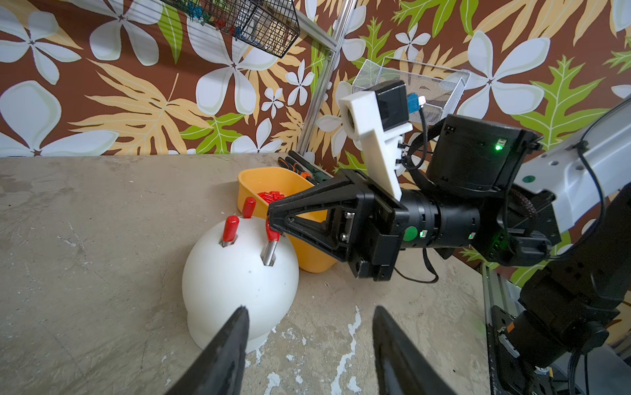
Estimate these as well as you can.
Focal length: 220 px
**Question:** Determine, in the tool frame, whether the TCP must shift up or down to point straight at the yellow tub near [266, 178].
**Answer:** down

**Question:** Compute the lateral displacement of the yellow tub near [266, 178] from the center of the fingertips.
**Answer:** left 4.1 in

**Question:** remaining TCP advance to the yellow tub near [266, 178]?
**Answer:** approx. 15.6 in

